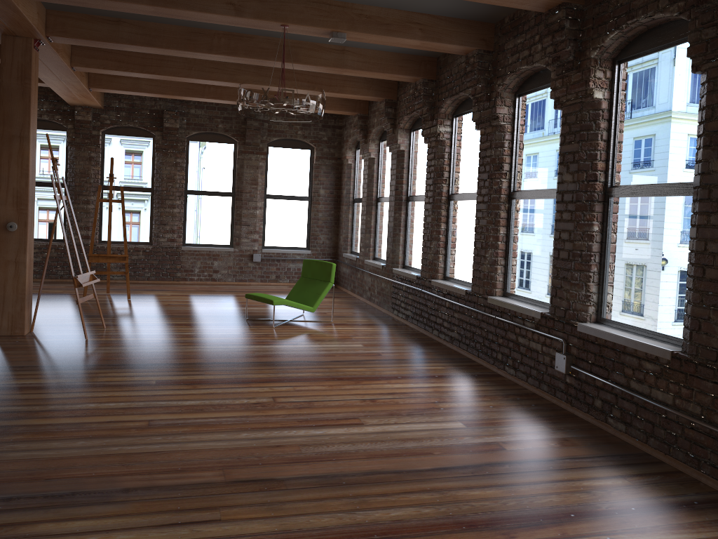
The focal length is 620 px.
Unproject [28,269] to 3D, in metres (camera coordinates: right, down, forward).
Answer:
(-3.48, 0.30, 6.54)

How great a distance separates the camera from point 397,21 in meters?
5.89

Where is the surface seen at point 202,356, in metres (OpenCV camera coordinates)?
(-1.51, 1.11, 5.97)

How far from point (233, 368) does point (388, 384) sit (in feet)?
4.61

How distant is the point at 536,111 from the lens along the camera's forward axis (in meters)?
5.80

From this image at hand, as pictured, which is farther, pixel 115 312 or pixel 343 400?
pixel 115 312

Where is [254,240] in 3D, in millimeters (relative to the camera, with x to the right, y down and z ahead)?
(-1995, -8, 11904)

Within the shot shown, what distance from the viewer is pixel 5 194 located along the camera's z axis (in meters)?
6.38

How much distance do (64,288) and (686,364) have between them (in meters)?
9.39

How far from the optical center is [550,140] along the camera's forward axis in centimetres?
557

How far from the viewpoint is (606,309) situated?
470 cm

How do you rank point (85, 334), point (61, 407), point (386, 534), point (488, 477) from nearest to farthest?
point (386, 534) → point (488, 477) → point (61, 407) → point (85, 334)

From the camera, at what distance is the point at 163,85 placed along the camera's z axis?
9.50 metres

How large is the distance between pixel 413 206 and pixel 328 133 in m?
3.97

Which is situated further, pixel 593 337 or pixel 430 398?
pixel 430 398

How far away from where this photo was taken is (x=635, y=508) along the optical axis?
3.19 m

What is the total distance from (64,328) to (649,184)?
6135mm

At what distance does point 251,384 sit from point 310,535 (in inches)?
95.7

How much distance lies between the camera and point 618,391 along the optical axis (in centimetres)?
430

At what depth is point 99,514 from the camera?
2.86m

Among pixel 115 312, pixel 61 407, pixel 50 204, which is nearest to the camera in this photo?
pixel 61 407

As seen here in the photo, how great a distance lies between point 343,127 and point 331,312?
14.6 ft

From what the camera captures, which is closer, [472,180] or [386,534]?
[386,534]
